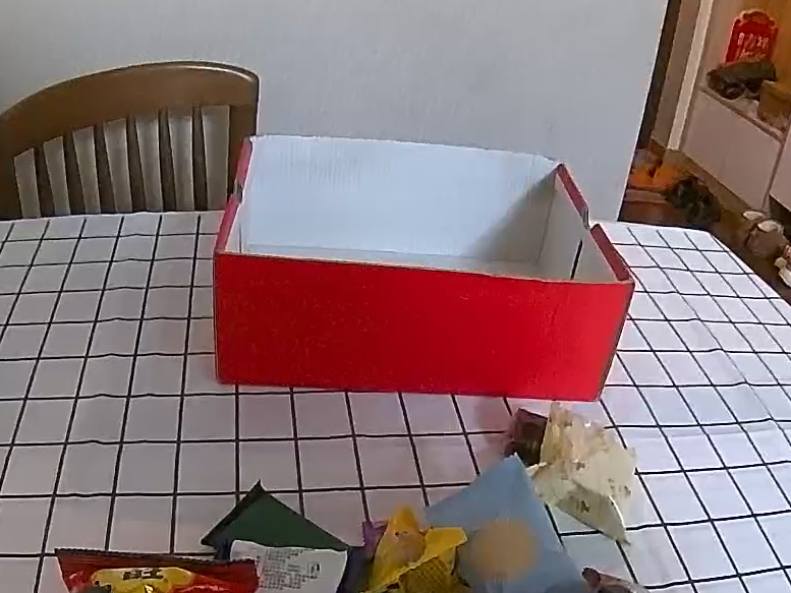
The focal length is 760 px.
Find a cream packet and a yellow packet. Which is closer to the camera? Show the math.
Cream packet: pixel (587, 468), depth ≈ 43.8 cm
Yellow packet: pixel (414, 554), depth ≈ 38.2 cm
Depths: 38.2 < 43.8
Closer: yellow packet
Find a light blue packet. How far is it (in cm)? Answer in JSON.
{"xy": [506, 549], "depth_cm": 38.3}
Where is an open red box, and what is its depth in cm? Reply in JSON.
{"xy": [414, 336], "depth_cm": 50.3}
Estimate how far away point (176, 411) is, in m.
0.510
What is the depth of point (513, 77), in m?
1.318
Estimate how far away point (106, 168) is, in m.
1.100
